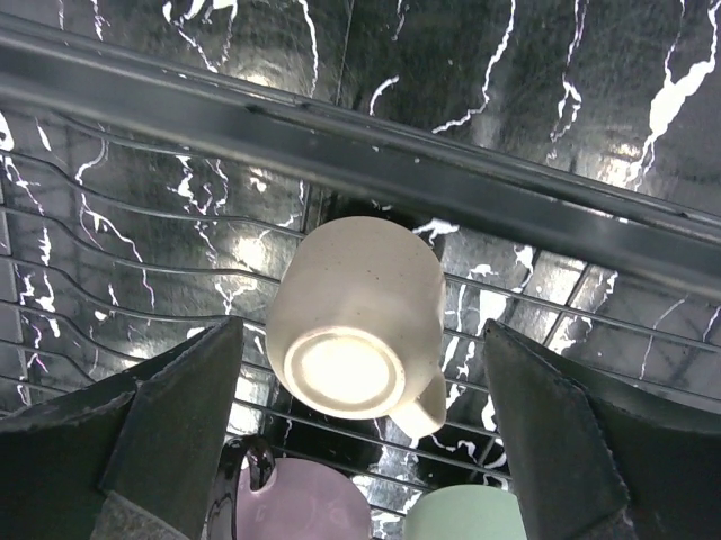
Can you confirm whether the gripper is to the right of the pink cup at 286,497? Format: JSON Answer: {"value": true}
quick depth q: does the pink cup at 286,497 need to go farther from the cam or closer to the cam to get to the beige cup at 354,329? Format: JSON Answer: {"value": "closer"}
Which horizontal direction does the rack at 101,95 take toward the pink cup at 286,497 in this image, right or left? Format: JSON Answer: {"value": "right"}
Is 70 mm forward too short, in the sense that the gripper's fingertips would stop short of the rack at 101,95? Format: JSON Answer: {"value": true}
